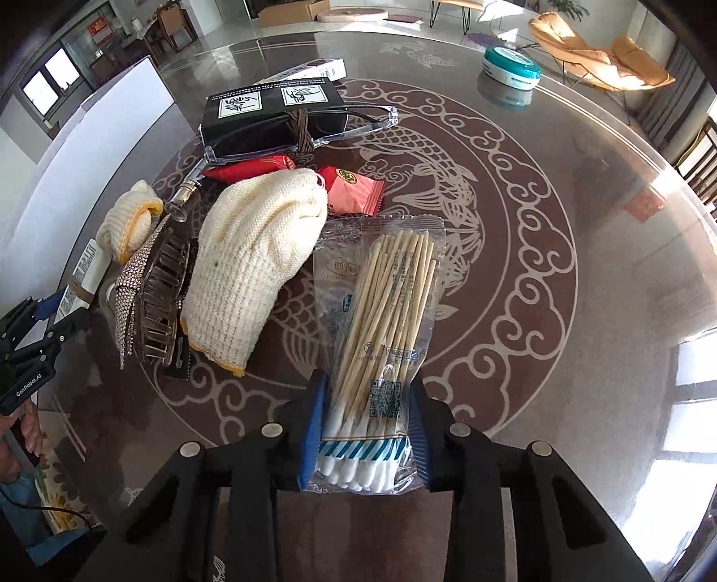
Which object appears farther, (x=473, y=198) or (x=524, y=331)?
(x=473, y=198)

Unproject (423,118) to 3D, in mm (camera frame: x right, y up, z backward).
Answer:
(51, 161, -192)

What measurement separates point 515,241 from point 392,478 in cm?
15.4

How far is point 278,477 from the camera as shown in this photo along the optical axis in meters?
0.06

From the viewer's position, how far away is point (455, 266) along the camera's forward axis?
154mm

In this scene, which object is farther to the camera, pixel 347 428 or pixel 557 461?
pixel 347 428

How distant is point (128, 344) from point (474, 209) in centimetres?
22.1

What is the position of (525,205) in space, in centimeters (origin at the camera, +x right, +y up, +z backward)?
(11.6, 7.3, -16.3)

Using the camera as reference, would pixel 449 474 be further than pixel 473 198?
No

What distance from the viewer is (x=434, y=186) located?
170mm

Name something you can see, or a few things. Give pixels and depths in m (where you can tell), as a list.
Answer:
- pink sachet [353,190]: 0.147 m
- teal round tin [511,64]
- clear hair clip [159,291]
- bench [559,188]: 0.167 m
- cream knitted glove [255,264]: 0.118 m
- black box [273,112]: 0.143 m

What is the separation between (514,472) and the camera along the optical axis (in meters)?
0.06

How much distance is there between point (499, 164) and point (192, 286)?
0.733 feet

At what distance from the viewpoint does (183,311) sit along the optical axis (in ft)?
0.40

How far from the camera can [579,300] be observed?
0.14 m

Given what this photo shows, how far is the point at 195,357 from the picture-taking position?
0.15 meters

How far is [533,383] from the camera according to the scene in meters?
0.13
